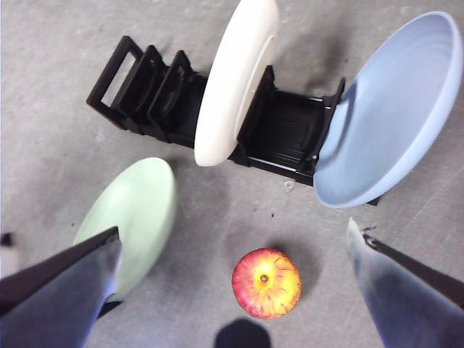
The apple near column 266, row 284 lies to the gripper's right.
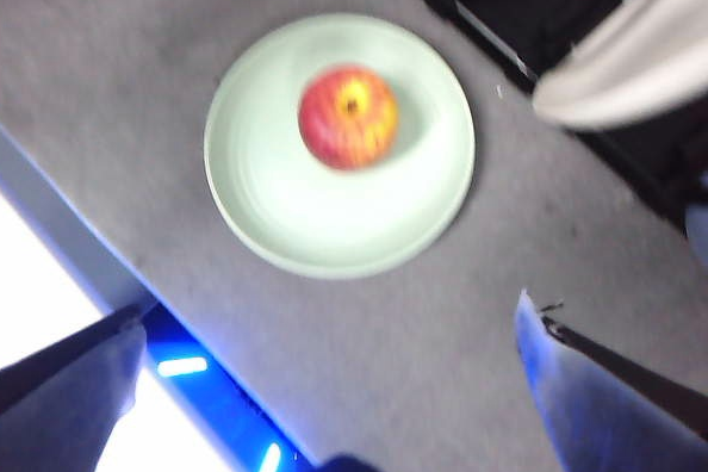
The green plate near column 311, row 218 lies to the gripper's left.
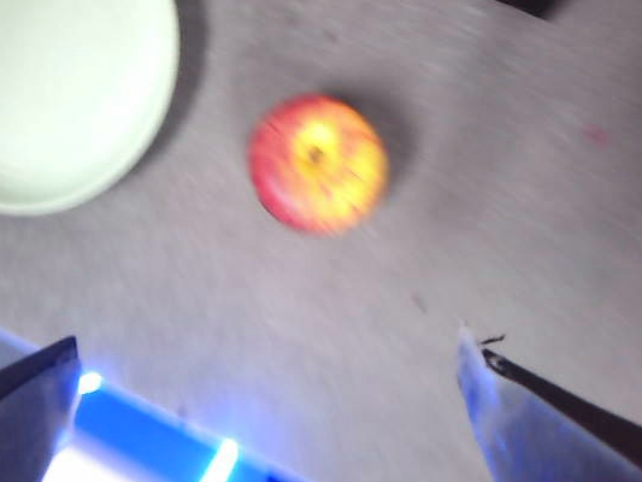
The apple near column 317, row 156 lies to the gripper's right.
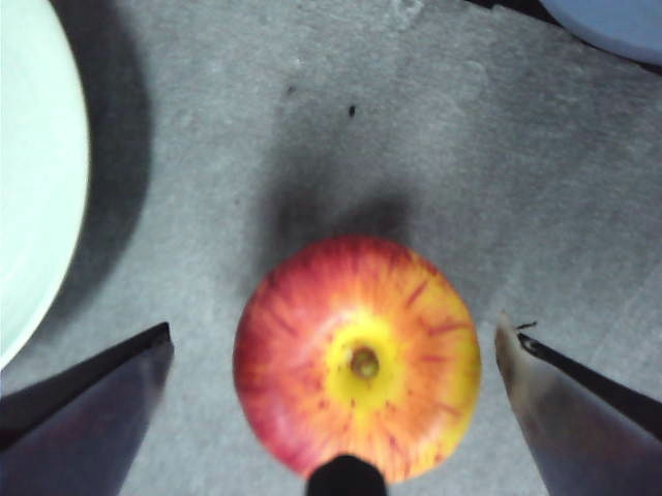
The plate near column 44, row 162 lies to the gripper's left.
